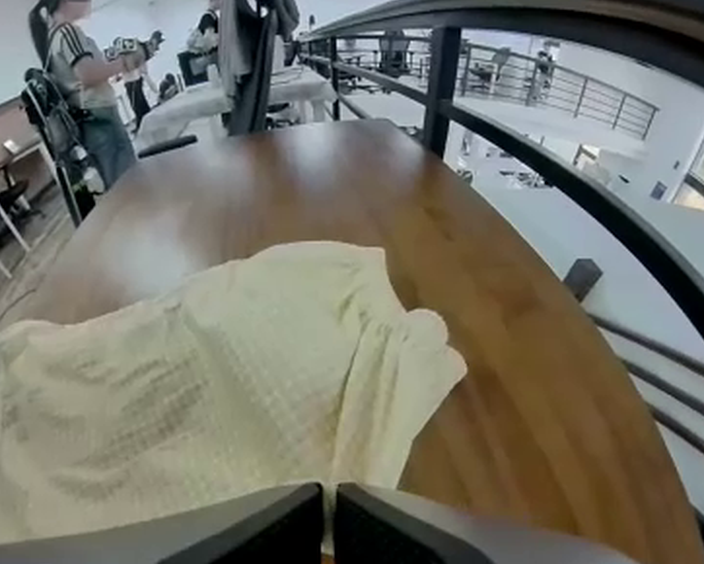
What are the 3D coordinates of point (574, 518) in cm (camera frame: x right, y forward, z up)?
(13.7, 11.4, -13.2)

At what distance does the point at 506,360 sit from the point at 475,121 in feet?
1.545

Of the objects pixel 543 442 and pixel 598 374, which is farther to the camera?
pixel 598 374

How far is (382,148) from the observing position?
504 millimetres

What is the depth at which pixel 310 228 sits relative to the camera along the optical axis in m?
0.323

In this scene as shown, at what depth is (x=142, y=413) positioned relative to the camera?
0.136 metres

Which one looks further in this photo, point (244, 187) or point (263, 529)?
point (244, 187)

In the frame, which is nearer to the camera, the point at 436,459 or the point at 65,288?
the point at 436,459

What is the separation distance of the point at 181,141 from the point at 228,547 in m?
1.308

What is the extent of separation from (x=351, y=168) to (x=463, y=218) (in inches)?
7.63

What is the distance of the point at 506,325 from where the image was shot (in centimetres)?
22.1

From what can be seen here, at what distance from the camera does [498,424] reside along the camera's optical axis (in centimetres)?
16.2

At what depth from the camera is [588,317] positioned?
226mm

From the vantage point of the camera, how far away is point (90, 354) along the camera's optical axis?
0.175 meters

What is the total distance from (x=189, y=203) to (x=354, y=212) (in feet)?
0.792

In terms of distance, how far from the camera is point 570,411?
165 mm

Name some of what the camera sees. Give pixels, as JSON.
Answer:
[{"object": "black railing", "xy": [584, 18]}]

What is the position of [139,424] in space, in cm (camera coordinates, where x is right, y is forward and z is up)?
(-12.6, 13.2, -7.9)
